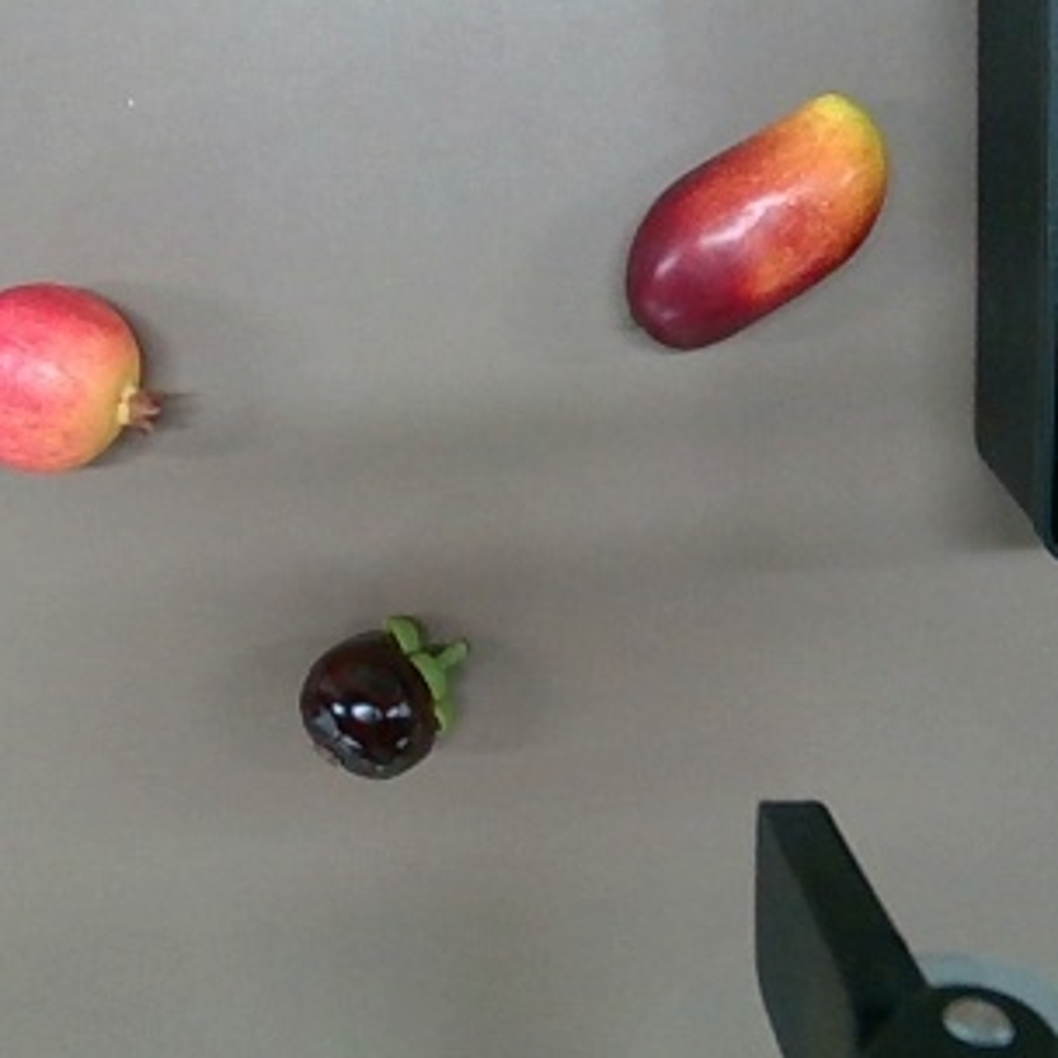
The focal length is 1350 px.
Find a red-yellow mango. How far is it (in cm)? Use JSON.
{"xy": [760, 217], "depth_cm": 51.1}
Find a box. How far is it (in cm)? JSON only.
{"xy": [1024, 245], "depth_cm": 50.3}
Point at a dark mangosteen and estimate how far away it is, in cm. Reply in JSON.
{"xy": [374, 701], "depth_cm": 55.6}
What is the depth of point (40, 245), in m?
0.583
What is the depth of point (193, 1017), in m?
0.646
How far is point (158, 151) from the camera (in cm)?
57.4
